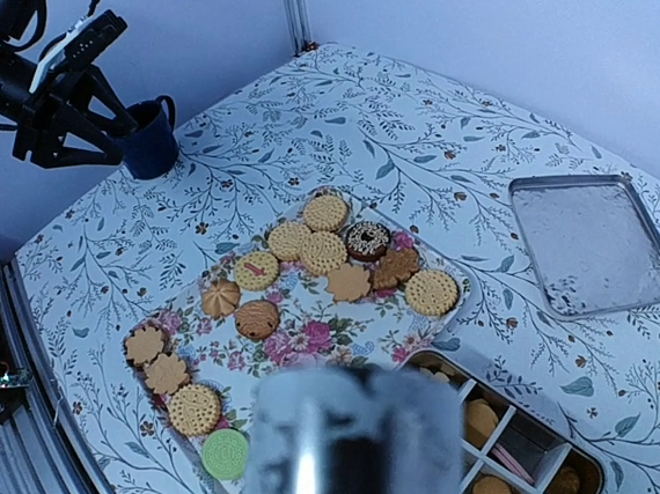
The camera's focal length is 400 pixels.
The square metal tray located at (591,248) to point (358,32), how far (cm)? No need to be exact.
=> Estimated: 56 centimeters.
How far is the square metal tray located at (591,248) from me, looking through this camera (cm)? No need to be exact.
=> I'd estimate 36 centimeters.
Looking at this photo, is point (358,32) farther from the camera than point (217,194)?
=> yes
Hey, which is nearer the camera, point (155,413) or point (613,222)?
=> Point (155,413) is closest.
